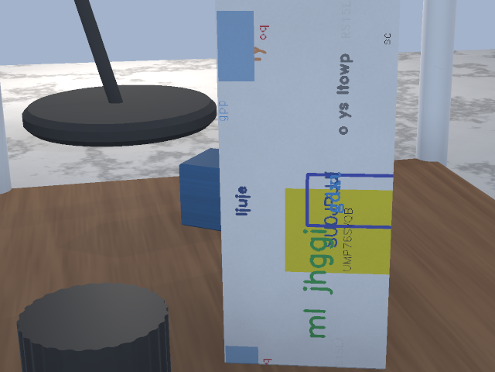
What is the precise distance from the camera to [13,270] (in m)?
0.40

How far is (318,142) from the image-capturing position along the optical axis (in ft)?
0.92

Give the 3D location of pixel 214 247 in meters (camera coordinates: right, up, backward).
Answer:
(-0.016, -0.031, -0.420)

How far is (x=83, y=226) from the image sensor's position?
45.1cm

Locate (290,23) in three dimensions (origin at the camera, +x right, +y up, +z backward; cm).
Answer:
(1.4, 5.2, -27.0)

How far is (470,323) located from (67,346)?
16.3 centimetres

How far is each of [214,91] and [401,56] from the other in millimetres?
294

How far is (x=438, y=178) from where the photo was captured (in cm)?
52.1

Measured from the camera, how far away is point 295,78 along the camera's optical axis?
0.28m

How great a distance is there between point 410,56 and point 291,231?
0.77 m

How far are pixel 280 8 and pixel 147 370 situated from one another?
127mm

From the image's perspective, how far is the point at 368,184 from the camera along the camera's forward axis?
28.4cm

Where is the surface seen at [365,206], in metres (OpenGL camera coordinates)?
(0.040, -0.007, -0.286)

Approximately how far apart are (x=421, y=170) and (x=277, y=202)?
0.27 meters

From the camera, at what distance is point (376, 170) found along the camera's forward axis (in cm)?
28.2

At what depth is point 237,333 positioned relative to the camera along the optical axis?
0.31 metres

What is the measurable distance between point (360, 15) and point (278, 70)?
0.03m

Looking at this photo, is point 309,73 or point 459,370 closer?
point 309,73

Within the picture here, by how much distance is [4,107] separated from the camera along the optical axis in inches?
30.89

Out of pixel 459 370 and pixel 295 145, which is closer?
pixel 295 145
